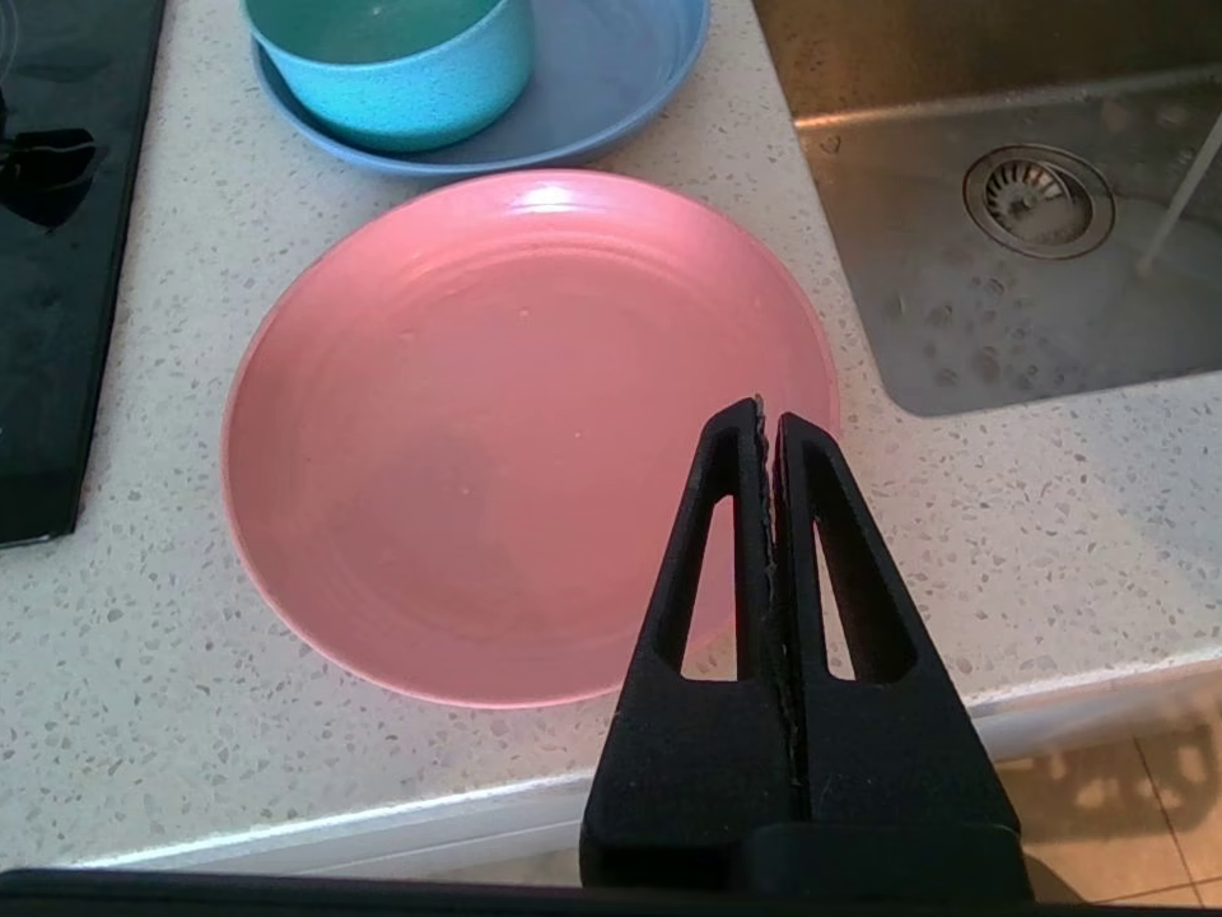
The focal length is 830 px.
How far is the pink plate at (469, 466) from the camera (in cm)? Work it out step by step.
Real size ~ 20.5 cm
Edges: (317, 648), (692, 201)
Size in pixels = sqrt((692 - 317)**2 + (648 - 201)**2) = 583 px
Depth = focal length * real size / size in pixels = 830 * 20.5 / 583 = 29.2 cm
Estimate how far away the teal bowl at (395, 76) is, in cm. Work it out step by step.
Real size ~ 9.8 cm
Edges: (281, 76), (528, 76)
Size in pixels = 528 - 281 = 247 px
Depth = focal length * real size / size in pixels = 830 * 9.8 / 247 = 32.9 cm
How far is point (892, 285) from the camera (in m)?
0.61
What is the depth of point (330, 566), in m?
0.27
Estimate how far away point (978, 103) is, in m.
0.70
